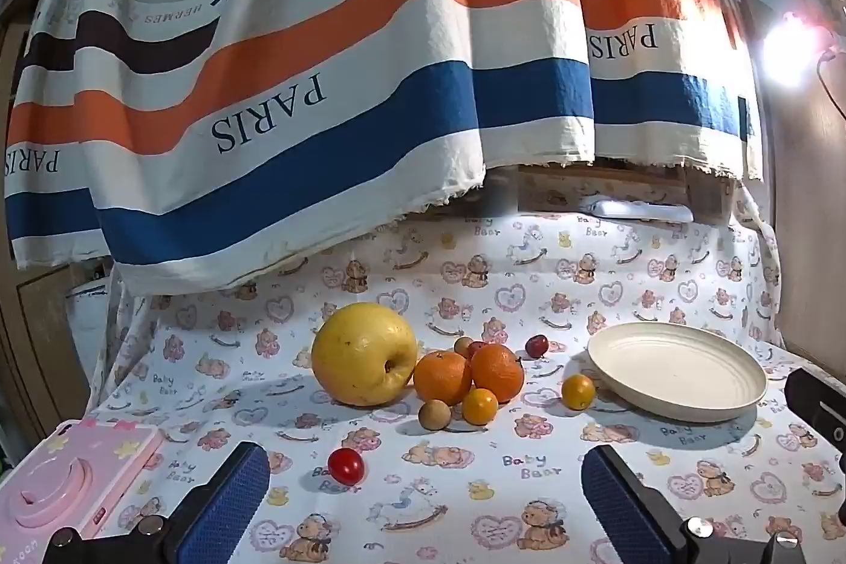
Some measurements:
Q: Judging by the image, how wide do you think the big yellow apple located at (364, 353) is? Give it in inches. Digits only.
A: 3.3
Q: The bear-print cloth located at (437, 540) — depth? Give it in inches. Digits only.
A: 7.2
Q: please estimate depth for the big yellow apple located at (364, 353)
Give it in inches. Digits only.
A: 11.0
